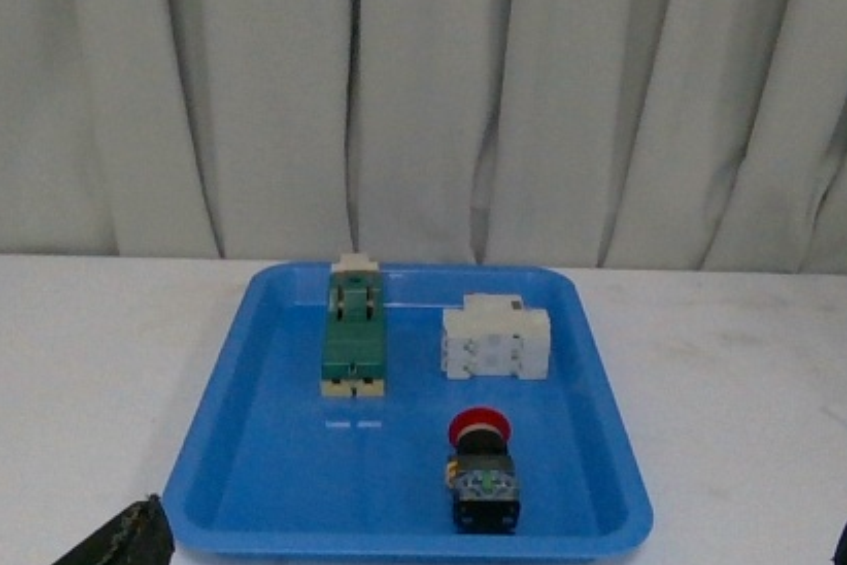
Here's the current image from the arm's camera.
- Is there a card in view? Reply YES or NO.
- NO.
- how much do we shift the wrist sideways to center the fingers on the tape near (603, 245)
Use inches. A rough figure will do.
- This photo doesn't show any tape.
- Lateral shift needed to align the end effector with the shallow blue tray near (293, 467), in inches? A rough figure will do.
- About 3 in left, I think.
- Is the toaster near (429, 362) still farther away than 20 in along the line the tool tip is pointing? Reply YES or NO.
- I can't spot any toaster.
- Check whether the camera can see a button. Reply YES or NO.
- YES.
